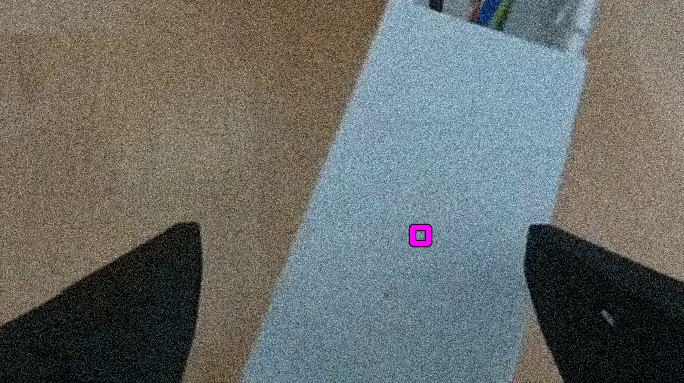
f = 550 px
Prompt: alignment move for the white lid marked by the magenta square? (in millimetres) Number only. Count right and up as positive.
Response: (13, 1)

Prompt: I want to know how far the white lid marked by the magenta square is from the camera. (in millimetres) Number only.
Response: 111

